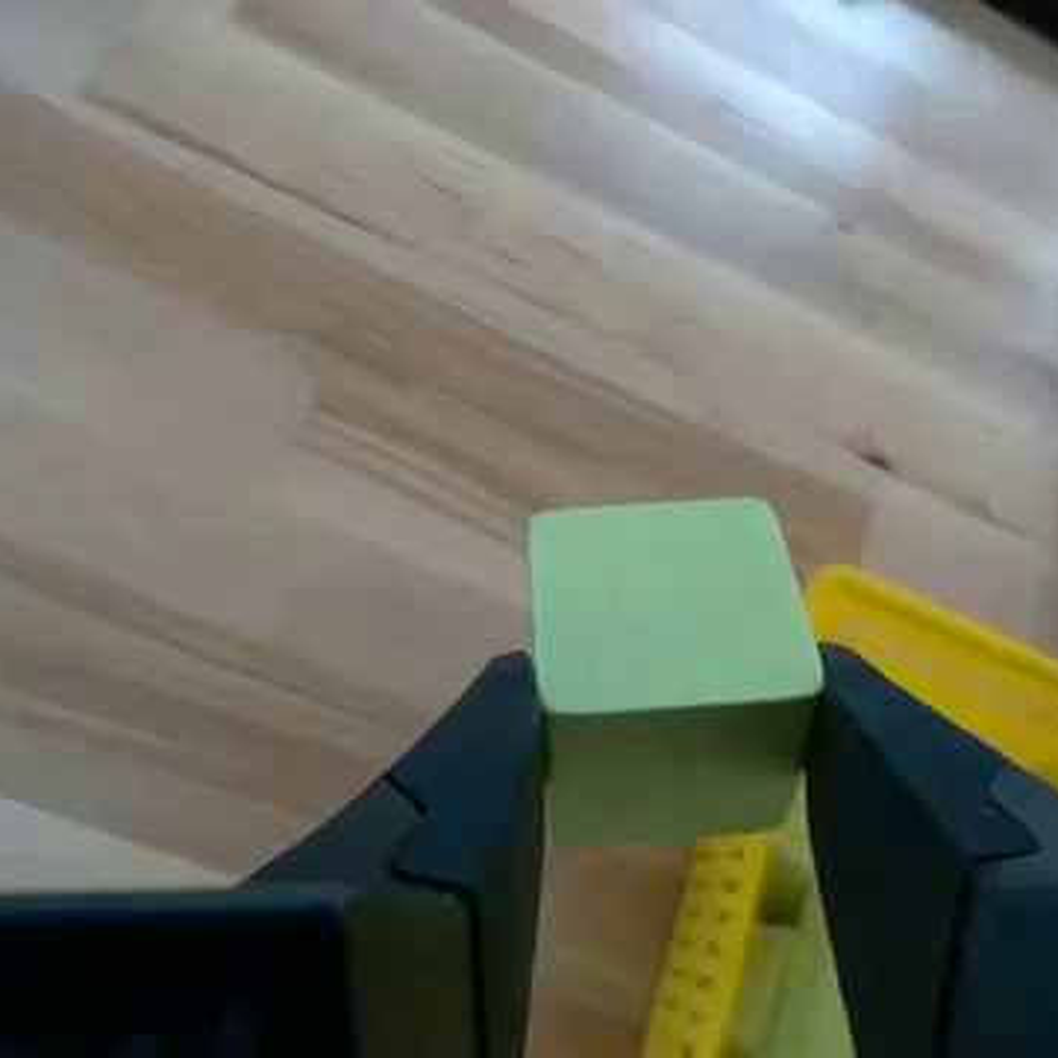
Operator: gripper aperture needed for the yellow-green block?
Robot: 0.029 metres.
Operator: What's the depth to the yellow-green block?
Robot: 0.099 metres.
